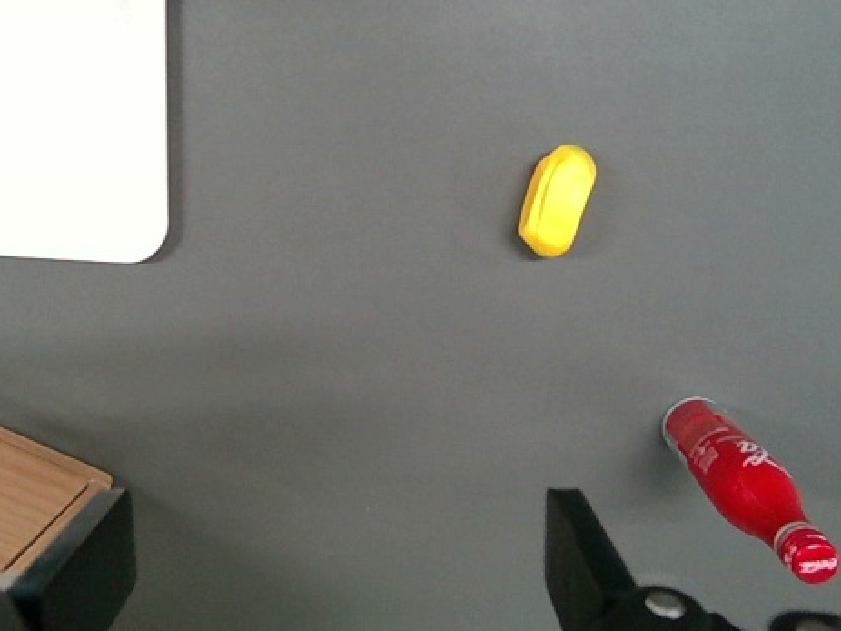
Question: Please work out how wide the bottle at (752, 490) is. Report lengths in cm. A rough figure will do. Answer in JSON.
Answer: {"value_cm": 5}

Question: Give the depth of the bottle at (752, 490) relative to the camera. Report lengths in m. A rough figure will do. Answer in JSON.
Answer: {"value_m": 0.44}

